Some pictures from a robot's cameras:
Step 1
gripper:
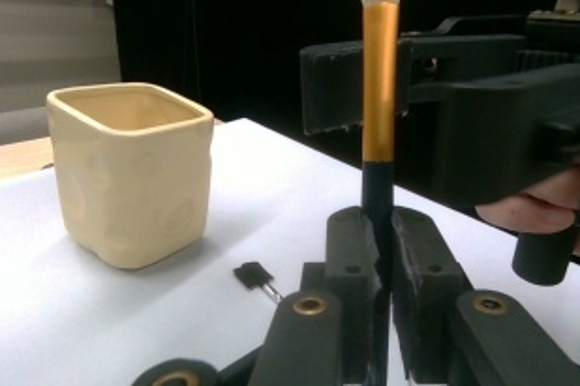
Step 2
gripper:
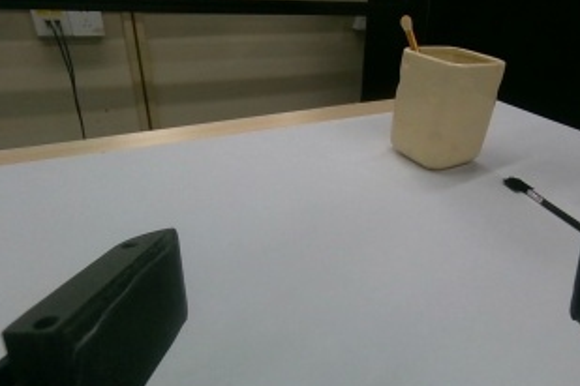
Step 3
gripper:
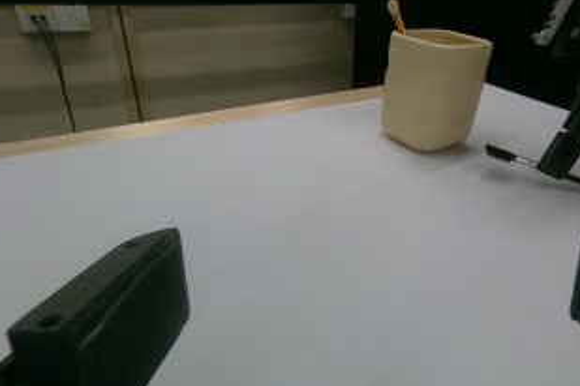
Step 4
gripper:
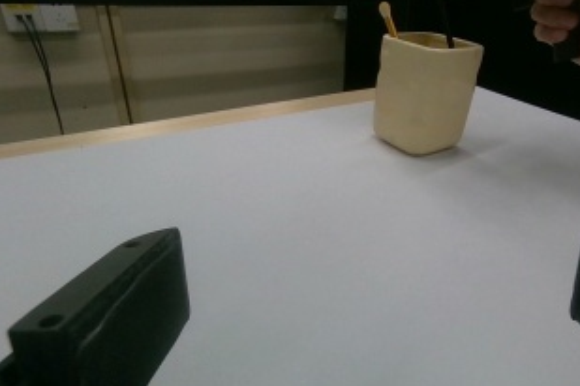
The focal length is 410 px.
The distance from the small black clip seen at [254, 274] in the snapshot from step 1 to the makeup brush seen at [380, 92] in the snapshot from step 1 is 25.5 cm.
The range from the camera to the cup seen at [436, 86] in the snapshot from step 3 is 39.1 cm.
